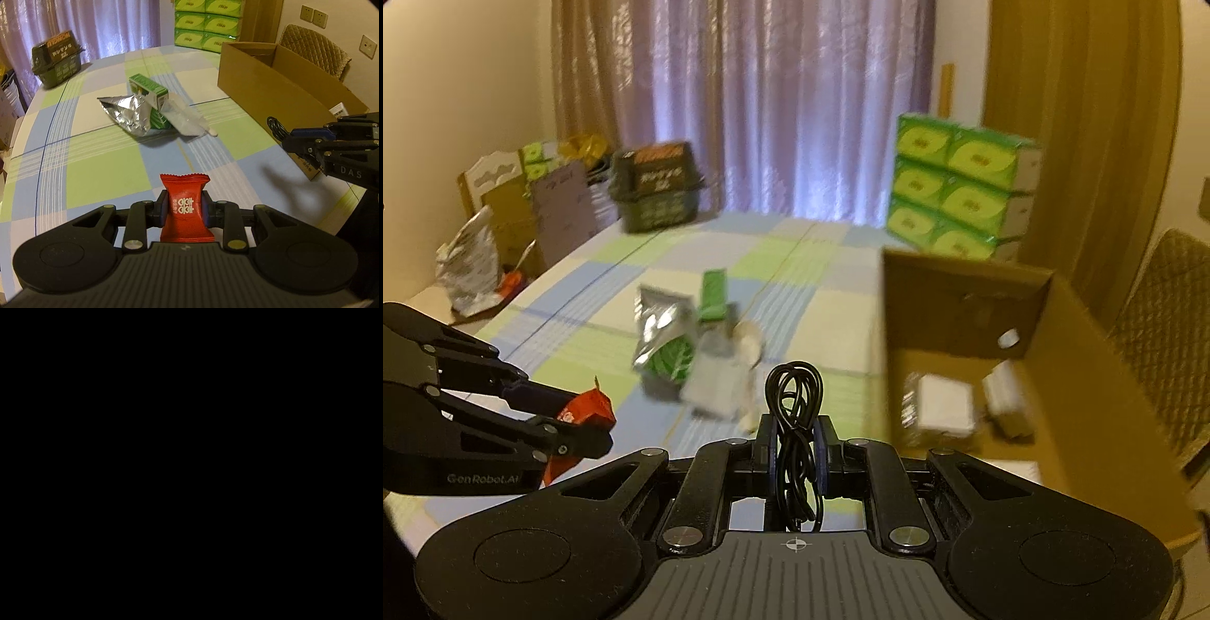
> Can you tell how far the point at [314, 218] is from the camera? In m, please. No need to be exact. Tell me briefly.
Roughly 0.22 meters from the viewpoint.
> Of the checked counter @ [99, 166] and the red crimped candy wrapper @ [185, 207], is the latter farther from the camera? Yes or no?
No.
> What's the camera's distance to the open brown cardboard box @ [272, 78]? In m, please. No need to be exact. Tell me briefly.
0.27 meters, roughly.
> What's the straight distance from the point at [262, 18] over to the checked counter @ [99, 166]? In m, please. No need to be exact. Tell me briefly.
approx 1.02 meters
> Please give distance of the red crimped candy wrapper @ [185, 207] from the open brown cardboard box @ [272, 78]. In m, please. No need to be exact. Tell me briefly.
Straight line: 0.27 meters.
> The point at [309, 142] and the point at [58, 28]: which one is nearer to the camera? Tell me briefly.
It looks like the point at [309, 142] is nearer.
